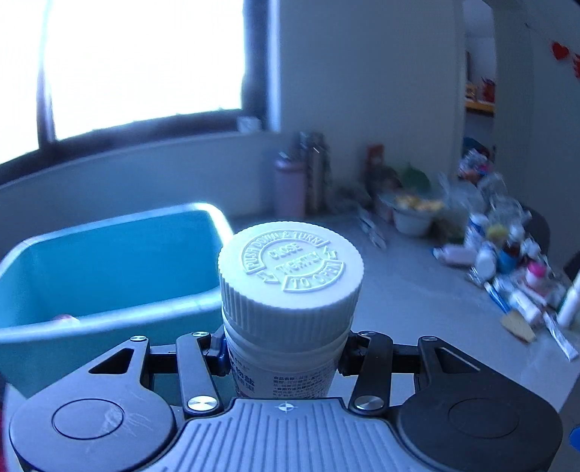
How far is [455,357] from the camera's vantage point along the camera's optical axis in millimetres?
76

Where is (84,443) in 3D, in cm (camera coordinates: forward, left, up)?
(3.4, 4.3, -4.3)

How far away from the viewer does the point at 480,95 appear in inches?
103.30

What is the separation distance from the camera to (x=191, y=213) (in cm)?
39.2

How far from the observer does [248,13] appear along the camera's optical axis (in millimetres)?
761

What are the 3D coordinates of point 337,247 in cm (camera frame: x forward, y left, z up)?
(9.2, -1.6, -0.4)

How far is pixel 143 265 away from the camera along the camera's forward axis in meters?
0.39

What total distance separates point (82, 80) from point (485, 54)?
13.664 feet

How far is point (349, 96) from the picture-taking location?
83.9 centimetres

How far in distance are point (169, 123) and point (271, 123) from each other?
13.32 inches

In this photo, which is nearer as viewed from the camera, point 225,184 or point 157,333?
point 157,333

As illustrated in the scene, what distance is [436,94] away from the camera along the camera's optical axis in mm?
929

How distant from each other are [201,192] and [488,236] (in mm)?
804

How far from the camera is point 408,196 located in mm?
792

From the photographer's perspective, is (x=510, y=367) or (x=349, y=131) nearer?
(x=510, y=367)

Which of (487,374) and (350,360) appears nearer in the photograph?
(487,374)

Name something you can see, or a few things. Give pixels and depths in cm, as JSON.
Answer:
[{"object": "teal bin", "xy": [102, 264], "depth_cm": 36.6}, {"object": "white pill bottle", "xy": [289, 295], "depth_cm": 7.7}]

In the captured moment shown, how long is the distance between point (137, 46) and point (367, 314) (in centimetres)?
105.1
